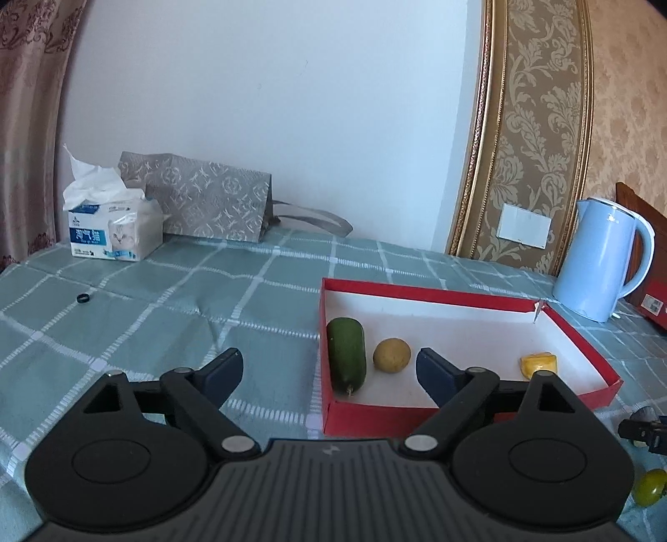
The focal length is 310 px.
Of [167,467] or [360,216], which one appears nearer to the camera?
[167,467]

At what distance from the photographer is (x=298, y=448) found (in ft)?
0.193

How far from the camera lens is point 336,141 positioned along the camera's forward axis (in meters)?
0.737

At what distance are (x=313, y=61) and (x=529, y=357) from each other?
784mm

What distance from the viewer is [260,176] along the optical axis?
1.557ft

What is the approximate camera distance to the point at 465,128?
65.2 cm

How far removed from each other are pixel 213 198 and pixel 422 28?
2.321ft

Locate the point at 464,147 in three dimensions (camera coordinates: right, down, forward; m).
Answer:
(0.325, -0.315, 0.660)

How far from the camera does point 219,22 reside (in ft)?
1.976

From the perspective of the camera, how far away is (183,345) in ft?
0.800

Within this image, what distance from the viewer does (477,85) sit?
58.5 centimetres

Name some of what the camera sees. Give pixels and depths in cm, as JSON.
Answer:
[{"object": "checked cloth", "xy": [175, 317], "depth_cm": 28.0}, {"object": "tissue pack", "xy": [111, 233], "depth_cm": 34.9}, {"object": "brown ball", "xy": [391, 355], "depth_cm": 25.1}, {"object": "grey bag", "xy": [204, 199], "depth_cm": 48.2}, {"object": "red tray", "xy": [417, 412], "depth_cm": 17.7}, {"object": "cucumber", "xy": [346, 354], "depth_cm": 22.6}]

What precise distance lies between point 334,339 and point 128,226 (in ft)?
1.042

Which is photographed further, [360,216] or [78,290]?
[360,216]

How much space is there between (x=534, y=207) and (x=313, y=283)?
26.20 inches

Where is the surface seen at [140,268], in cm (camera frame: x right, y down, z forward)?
(-25.5, -1.2, 36.3)

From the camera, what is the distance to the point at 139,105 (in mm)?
679

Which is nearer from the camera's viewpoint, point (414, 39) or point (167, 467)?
point (167, 467)
